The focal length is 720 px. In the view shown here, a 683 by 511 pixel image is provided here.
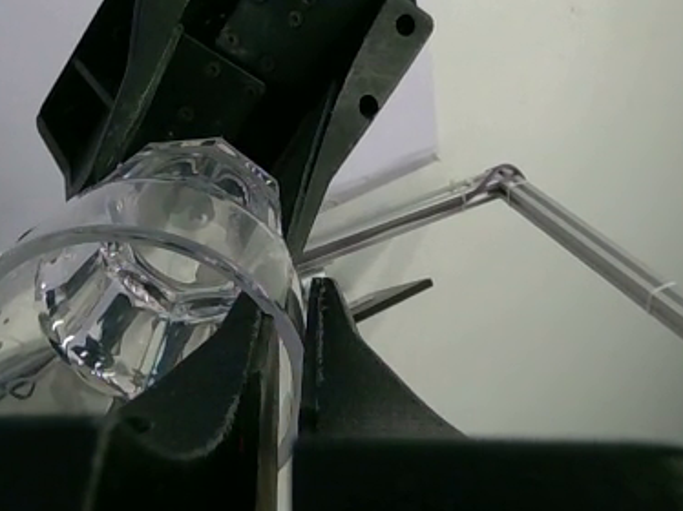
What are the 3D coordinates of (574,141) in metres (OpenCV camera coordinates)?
(0.379, -0.187, 1.160)

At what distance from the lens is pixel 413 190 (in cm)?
106.4

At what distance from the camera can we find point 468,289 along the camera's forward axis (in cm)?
123.8

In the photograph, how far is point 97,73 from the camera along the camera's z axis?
0.222 m

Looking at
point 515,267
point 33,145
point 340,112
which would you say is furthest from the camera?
point 515,267

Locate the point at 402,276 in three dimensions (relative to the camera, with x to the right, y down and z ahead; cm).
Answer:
(9.8, 3.2, 116.2)

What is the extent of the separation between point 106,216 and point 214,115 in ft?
0.406

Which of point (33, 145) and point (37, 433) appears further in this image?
point (33, 145)

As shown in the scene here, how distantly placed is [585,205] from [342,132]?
1.106 m

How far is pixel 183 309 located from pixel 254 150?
96 millimetres

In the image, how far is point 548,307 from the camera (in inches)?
53.14

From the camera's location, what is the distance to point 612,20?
1.068m

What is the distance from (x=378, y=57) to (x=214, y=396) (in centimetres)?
17.4

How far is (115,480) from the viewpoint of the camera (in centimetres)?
3.9

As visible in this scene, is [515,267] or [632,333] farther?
[632,333]

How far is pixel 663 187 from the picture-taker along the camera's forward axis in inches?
51.57

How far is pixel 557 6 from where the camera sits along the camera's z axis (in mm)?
1011

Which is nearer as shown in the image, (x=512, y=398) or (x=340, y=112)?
(x=340, y=112)

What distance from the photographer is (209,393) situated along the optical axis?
0.279 ft

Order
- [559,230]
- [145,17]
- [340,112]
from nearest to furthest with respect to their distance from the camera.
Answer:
[145,17] < [340,112] < [559,230]

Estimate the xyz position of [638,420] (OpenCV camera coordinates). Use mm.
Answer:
(683, 378, 1684)

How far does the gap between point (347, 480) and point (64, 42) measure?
78.7 centimetres

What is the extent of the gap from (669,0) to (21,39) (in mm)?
942
